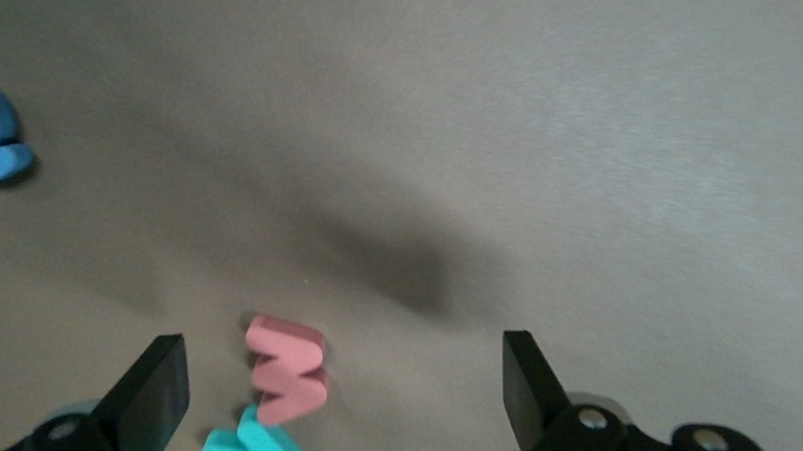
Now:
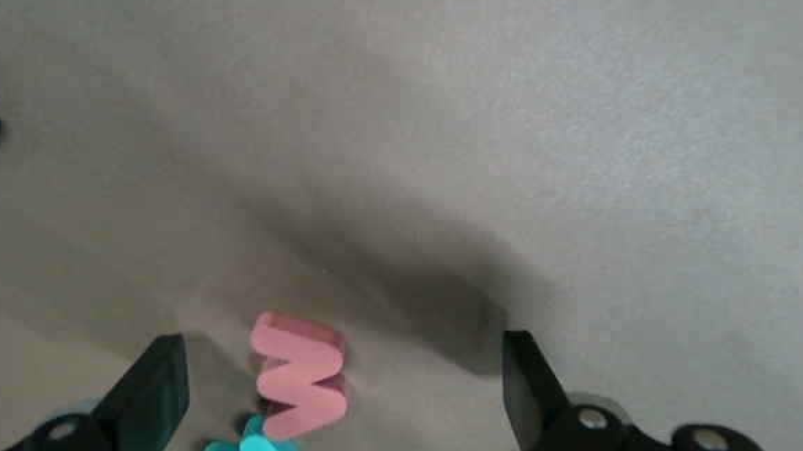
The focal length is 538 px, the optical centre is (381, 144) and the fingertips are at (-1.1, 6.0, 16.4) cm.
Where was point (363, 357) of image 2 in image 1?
[341, 352]
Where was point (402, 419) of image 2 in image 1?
[376, 406]
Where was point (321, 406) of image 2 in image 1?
[306, 395]
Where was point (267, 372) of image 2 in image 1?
[260, 367]
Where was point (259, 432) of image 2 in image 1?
[254, 418]
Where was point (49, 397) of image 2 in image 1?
[54, 392]
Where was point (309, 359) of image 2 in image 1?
[294, 355]
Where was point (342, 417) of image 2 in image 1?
[324, 404]
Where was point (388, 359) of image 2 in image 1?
[364, 352]
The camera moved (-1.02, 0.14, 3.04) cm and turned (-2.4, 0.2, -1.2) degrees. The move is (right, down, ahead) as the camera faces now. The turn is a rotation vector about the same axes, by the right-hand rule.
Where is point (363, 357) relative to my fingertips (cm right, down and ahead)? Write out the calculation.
In image 1: (341, 352)
Lens distortion: small
Corrected for the turn = (341, 352) rotated by (2.4, -0.2, 1.2) degrees = (336, 326)
Shift in y = 326 - 357 = -31 px
Pixels from centre = 326 - 144 = 182 px
Depth = (focal length · move down - pixels from centre · move ahead) / shift = (538 · 0.14 - 182 · 3.04) / (-31) = (75.32 - 553.28) / (-31) = -477.96 / (-31) = 15.4 cm
Right of the camera = (x - centre x) · depth / focal length = (363 - 381) · 15.4 / 538 = -0.5 cm
Down from the camera = (y - centre y) · depth / focal length = (357 - 144) · 15.4 / 538 = 6.1 cm
From the fingertips = (right, down, depth) - fingertips = (-0.5, 6.1, 15.4) - (-1.1, 6.0, 16.4) = (0.6, 0.1, -1.0) cm
If I closed now, would that point be between the fingertips? yes
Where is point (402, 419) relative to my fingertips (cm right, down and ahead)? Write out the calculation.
In image 1: (376, 406)
Lens distortion: small
Corrected for the turn = (376, 406) rotated by (2.4, -0.2, 1.2) degrees = (369, 378)
Shift in y = 378 - 419 = -41 px
Pixels from centre = 378 - 144 = 234 px
Depth = (focal length · move down - pixels from centre · move ahead) / shift = (538 · 0.14 - 234 · 3.04) / (-41) = (75.32 - 711.36) / (-41) = -636.04 / (-41) = 15.5 cm
Right of the camera = (x - centre x) · depth / focal length = (402 - 381) · 15.5 / 538 = 0.6 cm
Down from the camera = (y - centre y) · depth / focal length = (419 - 144) · 15.5 / 538 = 7.9 cm
From the fingertips = (right, down, depth) - fingertips = (0.6, 7.9, 15.5) - (-1.1, 6.0, 16.4) = (1.7, 1.9, -0.9) cm
If I closed now, would that point be between the fingertips? no
